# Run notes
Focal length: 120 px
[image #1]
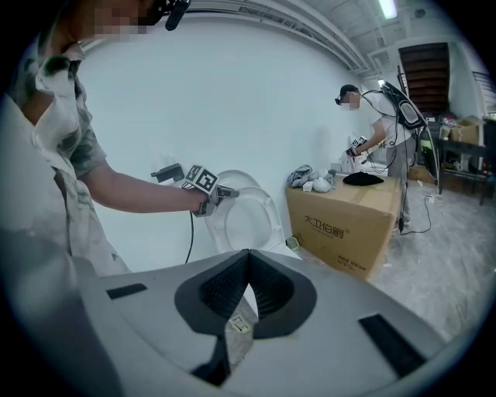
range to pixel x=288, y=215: 115.4cm
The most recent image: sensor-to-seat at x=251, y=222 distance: 67.5cm
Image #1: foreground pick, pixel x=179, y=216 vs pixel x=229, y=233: Pixel x=229, y=233
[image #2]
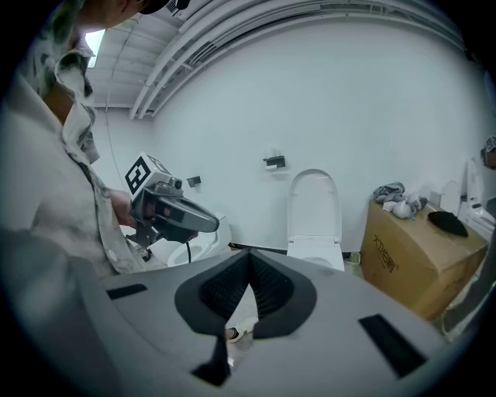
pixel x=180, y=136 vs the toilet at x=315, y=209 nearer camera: The toilet at x=315, y=209
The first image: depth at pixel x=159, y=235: 68.8cm
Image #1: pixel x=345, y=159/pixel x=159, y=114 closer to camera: Pixel x=159, y=114
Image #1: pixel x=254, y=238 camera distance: 68.9cm
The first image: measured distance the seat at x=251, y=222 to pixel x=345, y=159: 131.0cm
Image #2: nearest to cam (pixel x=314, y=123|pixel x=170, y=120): Pixel x=314, y=123
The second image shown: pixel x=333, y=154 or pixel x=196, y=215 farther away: Pixel x=333, y=154
